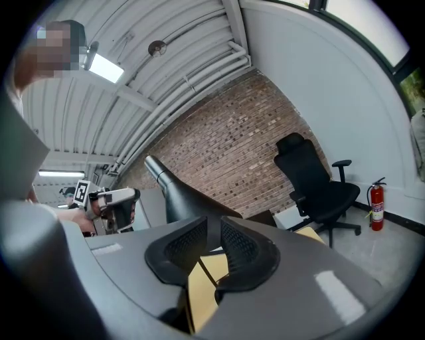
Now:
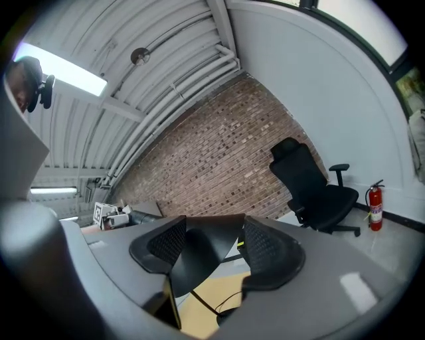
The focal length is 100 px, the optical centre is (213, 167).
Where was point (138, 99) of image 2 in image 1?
[151, 89]
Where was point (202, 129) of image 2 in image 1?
[211, 121]
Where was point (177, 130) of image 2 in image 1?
[187, 121]
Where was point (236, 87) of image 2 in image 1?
[246, 83]
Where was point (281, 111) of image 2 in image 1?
[289, 108]
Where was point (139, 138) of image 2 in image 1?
[149, 127]
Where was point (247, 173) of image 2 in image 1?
[252, 165]
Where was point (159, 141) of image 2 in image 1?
[168, 131]
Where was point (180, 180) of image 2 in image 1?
[186, 169]
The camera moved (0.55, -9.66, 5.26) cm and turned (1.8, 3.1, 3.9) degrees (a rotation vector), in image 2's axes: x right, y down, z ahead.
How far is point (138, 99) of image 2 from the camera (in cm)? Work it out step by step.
Same point in image 1: (151, 89)
Lens distortion: too large to triangulate
Estimated depth ≈ 119.7 cm
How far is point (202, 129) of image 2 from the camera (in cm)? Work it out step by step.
Same point in image 1: (211, 121)
Lens distortion: small
Corrected for the turn = (211, 121) rotated by (-1.8, -3.1, -3.9) degrees = (203, 125)
Disparity in y = 125 - 129 = -4 px, too small to triangulate
Estimated depth ≈ 148.0 cm
